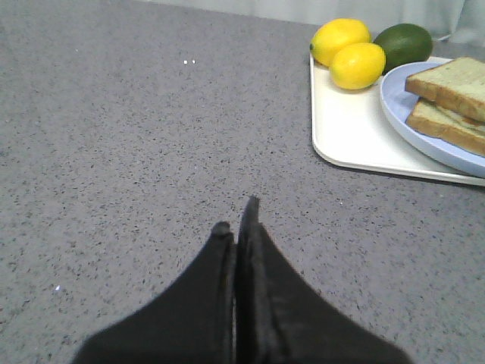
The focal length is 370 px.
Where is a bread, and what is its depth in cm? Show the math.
Location: (430, 120)
Opposite edges: (444, 140), (455, 113)
Size in the image = √((455 - 444)² + (140 - 113)²) = 29 px
Actual size ≈ 3.2 cm
Depth = focal length × actual size / size in the image = 370 × 3.2 / 29 = 40.8 cm
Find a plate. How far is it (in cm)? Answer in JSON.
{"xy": [398, 102], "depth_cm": 48.6}
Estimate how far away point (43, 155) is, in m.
0.37
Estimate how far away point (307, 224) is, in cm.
33.6
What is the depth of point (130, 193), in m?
0.35
